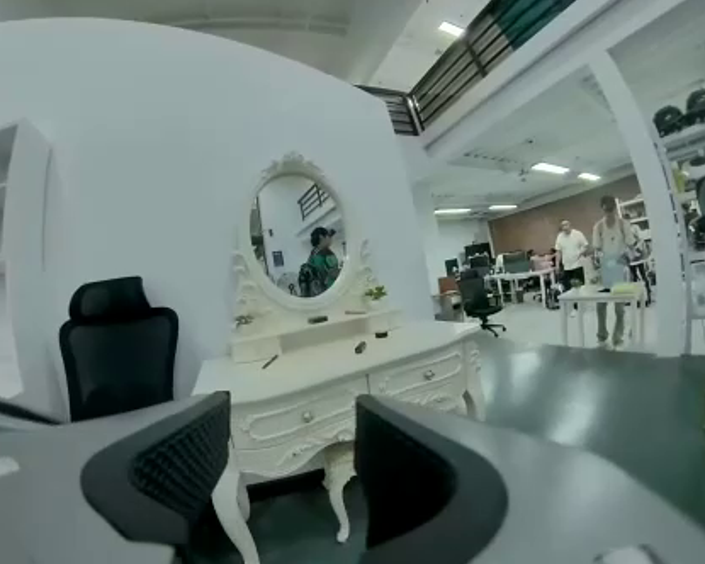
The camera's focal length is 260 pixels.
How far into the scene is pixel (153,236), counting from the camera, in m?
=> ~0.864 m
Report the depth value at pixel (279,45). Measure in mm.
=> ~2711 mm
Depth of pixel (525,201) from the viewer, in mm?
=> ~4960 mm
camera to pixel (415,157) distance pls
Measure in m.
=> ~3.704 m
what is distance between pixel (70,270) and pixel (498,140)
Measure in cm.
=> ~437.7 cm
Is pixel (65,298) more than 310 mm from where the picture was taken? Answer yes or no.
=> Yes
